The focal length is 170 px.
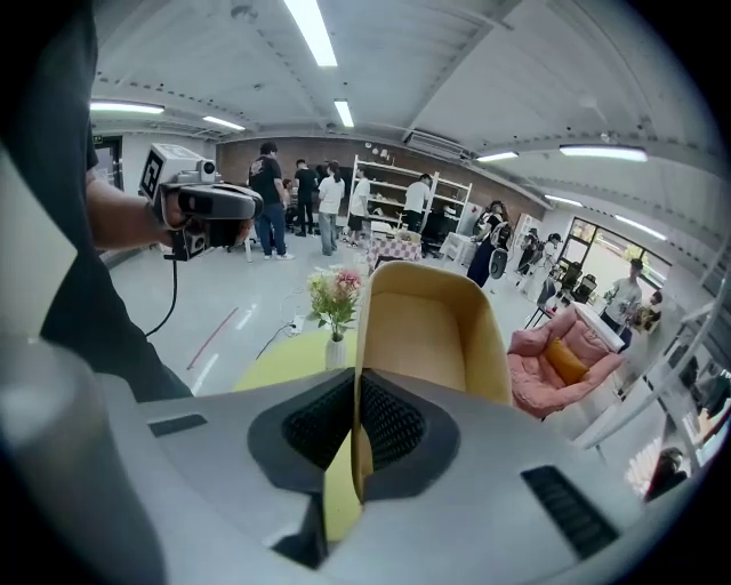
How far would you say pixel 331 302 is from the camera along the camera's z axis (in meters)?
0.412

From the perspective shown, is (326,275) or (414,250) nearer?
(326,275)

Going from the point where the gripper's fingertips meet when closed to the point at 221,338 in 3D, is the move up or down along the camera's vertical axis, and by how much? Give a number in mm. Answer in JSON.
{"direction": "down", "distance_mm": 425}

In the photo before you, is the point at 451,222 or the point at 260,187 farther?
the point at 451,222

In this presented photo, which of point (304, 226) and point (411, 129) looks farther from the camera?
point (304, 226)

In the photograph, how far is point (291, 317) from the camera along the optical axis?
1.702 m

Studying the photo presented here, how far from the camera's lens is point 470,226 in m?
4.395

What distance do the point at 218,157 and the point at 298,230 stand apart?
412.2 centimetres

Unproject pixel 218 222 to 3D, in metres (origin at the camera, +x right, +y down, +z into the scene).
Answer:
(-0.185, -0.084, 0.181)

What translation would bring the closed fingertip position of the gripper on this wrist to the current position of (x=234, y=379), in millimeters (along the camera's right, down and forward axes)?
(-927, 648, 922)

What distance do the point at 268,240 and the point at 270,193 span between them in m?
0.775

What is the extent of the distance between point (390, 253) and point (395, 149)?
3509mm

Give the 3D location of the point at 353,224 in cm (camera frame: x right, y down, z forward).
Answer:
(-13.8, -130.5, 353.9)

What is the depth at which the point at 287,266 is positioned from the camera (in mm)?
2578

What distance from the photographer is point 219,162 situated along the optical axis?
396.1 cm

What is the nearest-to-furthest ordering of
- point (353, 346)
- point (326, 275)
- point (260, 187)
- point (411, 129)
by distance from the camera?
1. point (326, 275)
2. point (353, 346)
3. point (260, 187)
4. point (411, 129)

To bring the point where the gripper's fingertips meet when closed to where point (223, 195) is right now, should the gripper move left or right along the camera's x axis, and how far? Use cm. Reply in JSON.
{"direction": "left", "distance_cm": 14.1}

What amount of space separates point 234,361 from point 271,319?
0.558 metres

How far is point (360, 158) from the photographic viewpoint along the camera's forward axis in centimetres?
387.0

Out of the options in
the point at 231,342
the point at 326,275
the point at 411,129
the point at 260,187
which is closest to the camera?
the point at 326,275

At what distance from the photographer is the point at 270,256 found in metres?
2.705

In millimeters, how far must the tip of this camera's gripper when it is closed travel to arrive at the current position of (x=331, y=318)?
328

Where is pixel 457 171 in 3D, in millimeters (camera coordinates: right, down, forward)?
(2723, -3192, 3938)

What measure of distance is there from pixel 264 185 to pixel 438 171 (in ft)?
14.283

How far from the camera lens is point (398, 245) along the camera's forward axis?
2.293 m

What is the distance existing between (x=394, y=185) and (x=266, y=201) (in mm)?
3241

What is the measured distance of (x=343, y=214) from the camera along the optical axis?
4.791 m
